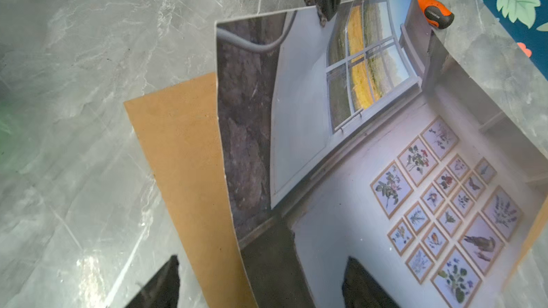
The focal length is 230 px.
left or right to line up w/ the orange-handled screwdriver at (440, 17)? Right, no doubt.
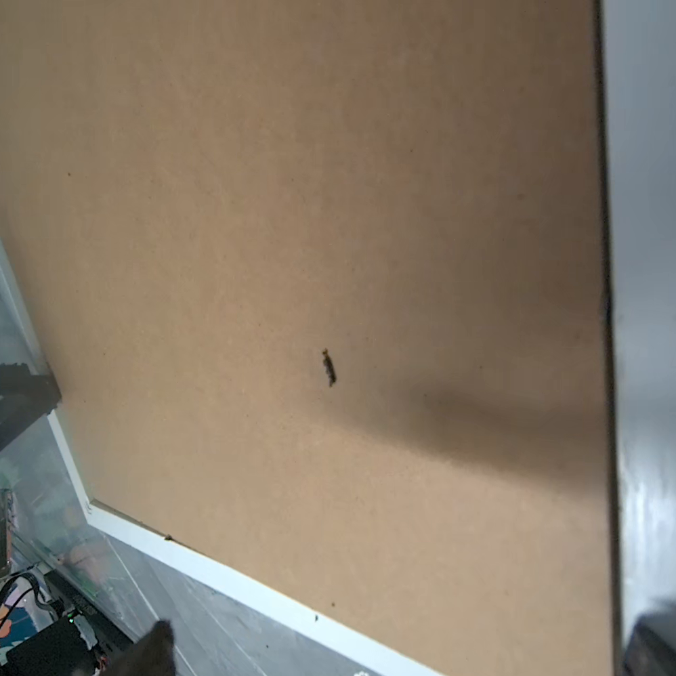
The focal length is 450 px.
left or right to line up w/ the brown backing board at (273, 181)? Left, no doubt.
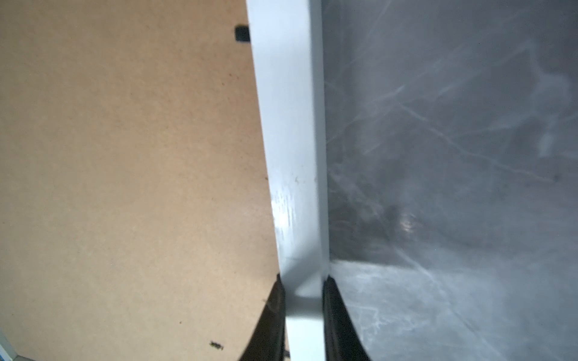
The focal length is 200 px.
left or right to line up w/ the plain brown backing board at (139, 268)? Left, no doubt.
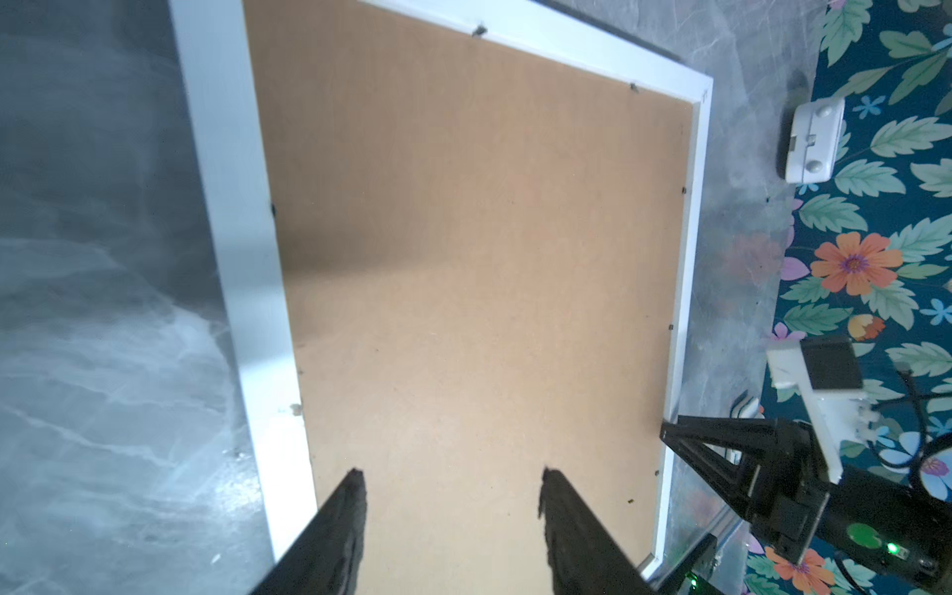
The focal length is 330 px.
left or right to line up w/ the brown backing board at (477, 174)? Right, no doubt.
